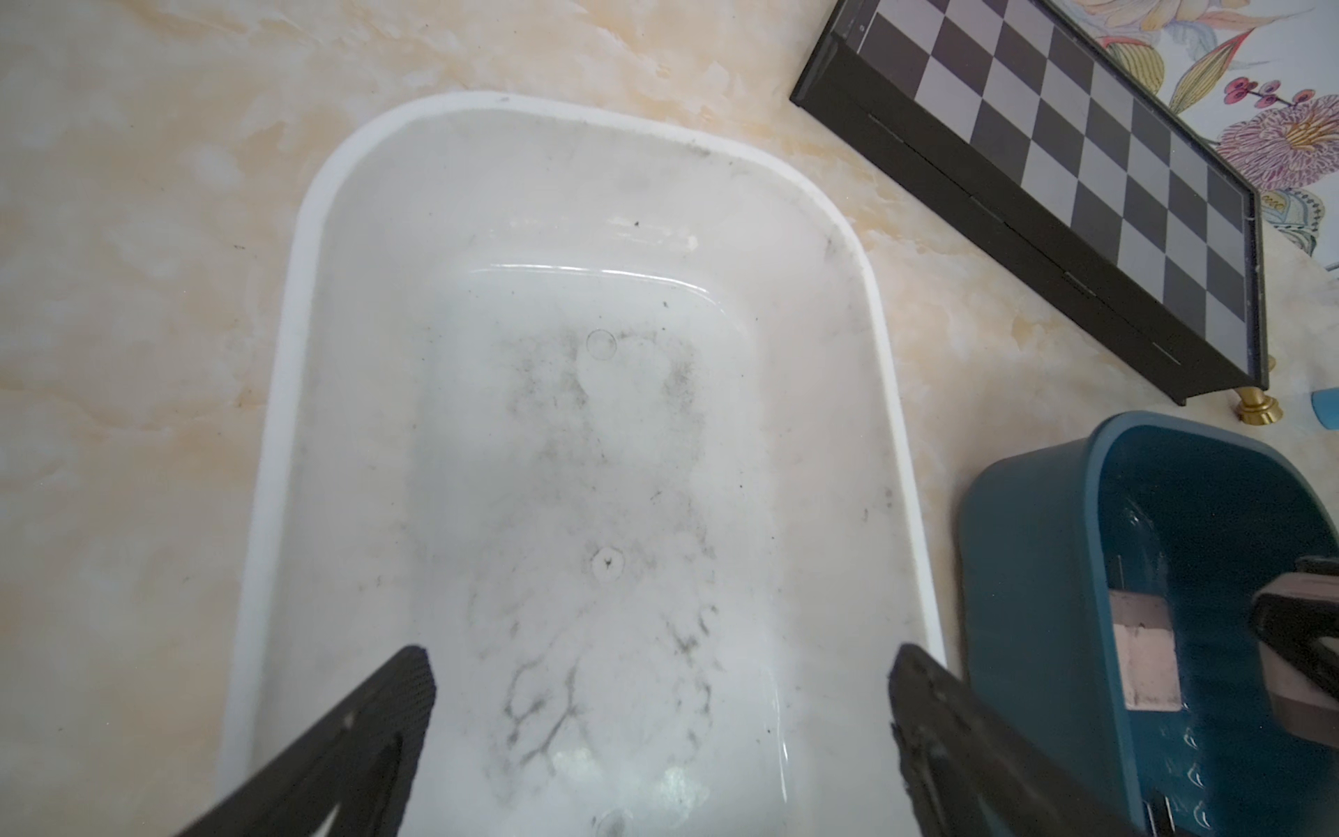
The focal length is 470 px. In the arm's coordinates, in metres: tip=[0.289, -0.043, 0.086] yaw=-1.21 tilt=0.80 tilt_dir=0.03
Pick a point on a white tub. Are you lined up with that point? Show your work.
White tub: pixel (507, 218)
Spot straight below the gripper: (595, 622)
Gap right in the picture: about -0.040 m
Gap up in the picture: about 0.131 m
Picture right, in the arm's axes = (cos(yaw), sin(yaw)) = (cos(-1.21), sin(-1.21)) = (0.353, -0.936)
Picture up, in the arm's axes = (-sin(yaw), cos(yaw)) = (0.936, 0.353)
Move = gap right * picture right + gap up * picture up = -0.040 * (0.353, -0.936) + 0.131 * (0.936, 0.353) = (0.108, 0.084) m
Target = tip + move = (0.289, -0.043) + (0.108, 0.084) = (0.397, 0.041) m
Length of the move = sqrt(0.108^2 + 0.084^2) = 0.137 m
Lined up (within 0.02 m)? 0.137 >= 0.02, so no
